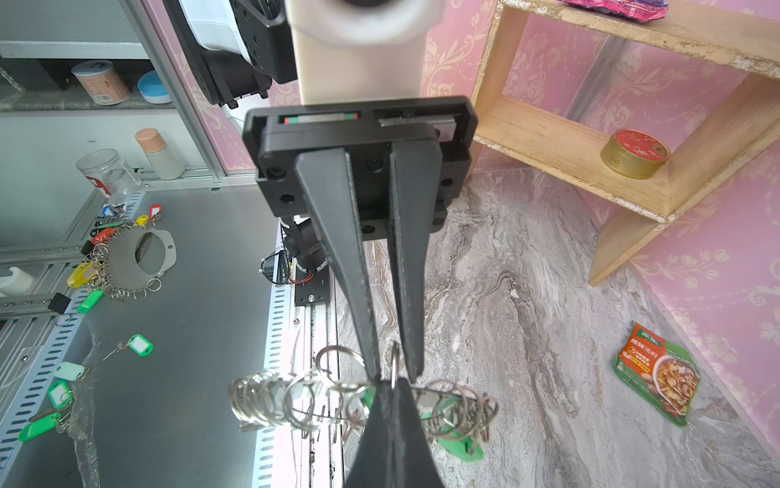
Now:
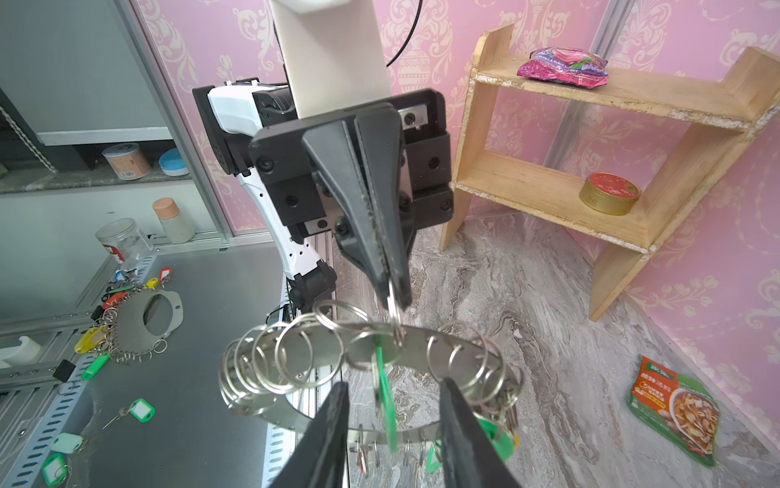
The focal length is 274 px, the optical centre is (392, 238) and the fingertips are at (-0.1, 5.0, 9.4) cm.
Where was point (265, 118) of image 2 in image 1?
[250, 40]
